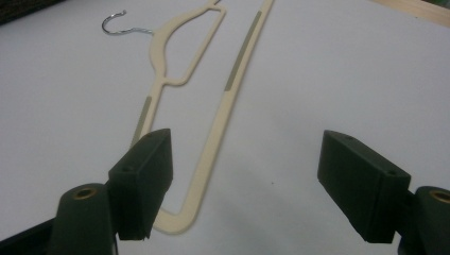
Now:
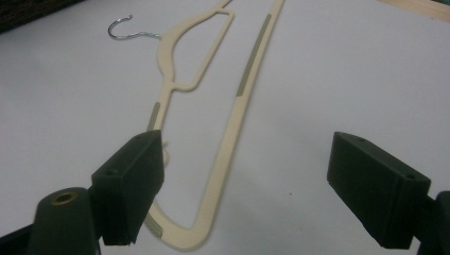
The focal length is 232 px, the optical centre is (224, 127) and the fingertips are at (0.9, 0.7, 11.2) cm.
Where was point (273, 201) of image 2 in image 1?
[257, 190]
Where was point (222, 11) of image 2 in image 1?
[214, 7]
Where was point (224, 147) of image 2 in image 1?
[211, 139]
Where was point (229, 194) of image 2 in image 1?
[215, 183]
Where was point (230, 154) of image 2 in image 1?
[217, 146]
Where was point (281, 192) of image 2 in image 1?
[265, 182]
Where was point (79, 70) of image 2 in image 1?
[73, 65]
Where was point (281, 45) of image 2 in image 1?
[270, 41]
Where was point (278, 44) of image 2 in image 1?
[267, 40]
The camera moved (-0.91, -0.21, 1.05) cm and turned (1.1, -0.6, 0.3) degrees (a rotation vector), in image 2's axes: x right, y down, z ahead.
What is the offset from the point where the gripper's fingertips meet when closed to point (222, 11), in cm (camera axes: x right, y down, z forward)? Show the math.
Same point in image 1: (214, 7)
Lens distortion: small
Corrected for the turn = (214, 7) rotated by (-1.1, 0.6, -0.3) degrees = (216, 13)
Disparity in x = 216 - 222 = -6 px, too small to triangulate
Estimated depth: about 31.8 cm
Right of the camera: about -0.3 cm
Down from the camera: about -16.1 cm
From the fingertips = (right, down, depth) - fingertips = (-0.3, -16.1, 31.8) - (0.9, 0.7, 11.2) = (-1.2, -16.8, 20.6) cm
Would closing now pinch that exact spot? no
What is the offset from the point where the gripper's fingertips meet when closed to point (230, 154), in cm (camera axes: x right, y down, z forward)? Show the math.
Same point in image 1: (217, 146)
Lens distortion: small, but there's too little parallax to triangulate reliably
Estimated depth: about 19.1 cm
Right of the camera = (x - centre x) * depth / focal length = (230 - 224) * 19.1 / 232 = 0.5 cm
Down from the camera = (y - centre y) * depth / focal length = (154 - 127) * 19.1 / 232 = 2.2 cm
From the fingertips = (right, down, depth) - fingertips = (0.5, 2.2, 19.1) - (0.9, 0.7, 11.2) = (-0.4, 1.5, 7.9) cm
Would closing now pinch that exact spot? no
